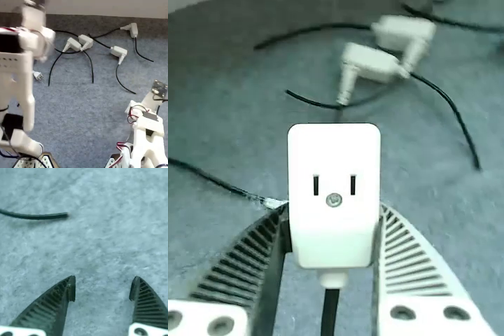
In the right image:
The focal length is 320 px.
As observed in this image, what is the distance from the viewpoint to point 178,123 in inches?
13.64

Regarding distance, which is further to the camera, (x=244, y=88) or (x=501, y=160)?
(x=244, y=88)

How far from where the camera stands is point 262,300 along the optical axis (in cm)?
8.5

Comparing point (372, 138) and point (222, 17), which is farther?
point (222, 17)

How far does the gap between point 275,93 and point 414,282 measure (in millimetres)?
290

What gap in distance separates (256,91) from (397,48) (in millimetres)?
158

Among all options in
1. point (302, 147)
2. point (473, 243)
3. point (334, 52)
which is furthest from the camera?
point (334, 52)

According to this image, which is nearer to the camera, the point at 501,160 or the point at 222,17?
the point at 501,160

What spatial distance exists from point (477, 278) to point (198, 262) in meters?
0.27

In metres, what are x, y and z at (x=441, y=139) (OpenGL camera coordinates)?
(0.103, 0.027, -0.313)

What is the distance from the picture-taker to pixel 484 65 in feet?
1.06

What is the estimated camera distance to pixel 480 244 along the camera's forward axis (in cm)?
29.3

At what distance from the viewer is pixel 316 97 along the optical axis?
0.33m

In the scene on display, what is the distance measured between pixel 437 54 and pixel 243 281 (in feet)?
1.02

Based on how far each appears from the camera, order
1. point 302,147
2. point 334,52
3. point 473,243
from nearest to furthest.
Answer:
point 302,147 < point 473,243 < point 334,52

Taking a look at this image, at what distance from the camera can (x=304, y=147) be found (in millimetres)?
110

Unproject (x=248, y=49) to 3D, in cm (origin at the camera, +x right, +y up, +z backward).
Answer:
(-9.9, 13.4, -35.4)

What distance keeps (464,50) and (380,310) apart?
31.8 centimetres

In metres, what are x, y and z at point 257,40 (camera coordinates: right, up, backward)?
(-0.088, 0.144, -0.355)

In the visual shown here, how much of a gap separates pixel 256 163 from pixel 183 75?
0.14 metres

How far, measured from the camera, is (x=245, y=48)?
1.164ft

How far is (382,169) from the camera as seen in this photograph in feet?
1.03

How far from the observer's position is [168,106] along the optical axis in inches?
13.84
